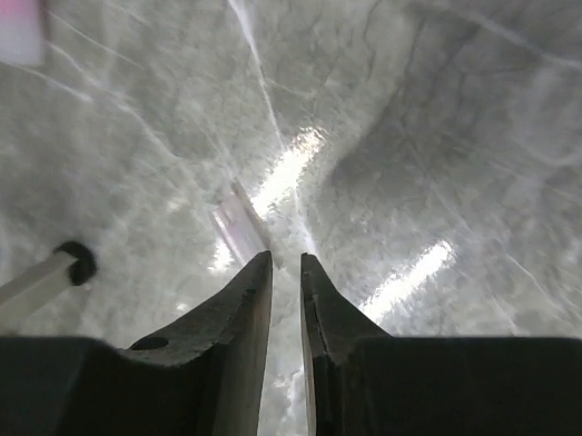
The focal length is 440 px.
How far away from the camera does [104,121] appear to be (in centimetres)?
19.3

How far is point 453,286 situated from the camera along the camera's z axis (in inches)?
6.92

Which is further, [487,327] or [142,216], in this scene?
[142,216]

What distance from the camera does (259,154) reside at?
6.99 inches

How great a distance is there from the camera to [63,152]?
0.21 meters

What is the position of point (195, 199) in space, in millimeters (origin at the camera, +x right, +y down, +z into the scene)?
(-42, -8, 195)

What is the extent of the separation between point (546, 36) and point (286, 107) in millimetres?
90

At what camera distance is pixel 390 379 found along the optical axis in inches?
1.29

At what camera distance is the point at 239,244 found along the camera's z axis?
198 mm

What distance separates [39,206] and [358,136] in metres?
0.17

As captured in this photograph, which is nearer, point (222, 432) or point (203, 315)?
point (222, 432)

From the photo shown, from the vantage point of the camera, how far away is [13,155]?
21.6 cm

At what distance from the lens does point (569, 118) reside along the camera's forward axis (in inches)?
5.52

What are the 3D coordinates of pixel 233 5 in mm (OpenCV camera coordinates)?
(-21, -78, 157)

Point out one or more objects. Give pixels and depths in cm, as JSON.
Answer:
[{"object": "wide pink pen", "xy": [8, 1], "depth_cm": 17.1}]

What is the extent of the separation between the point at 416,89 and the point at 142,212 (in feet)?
0.44

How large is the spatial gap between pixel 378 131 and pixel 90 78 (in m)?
0.12

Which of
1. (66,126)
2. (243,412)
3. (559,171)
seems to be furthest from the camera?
(66,126)
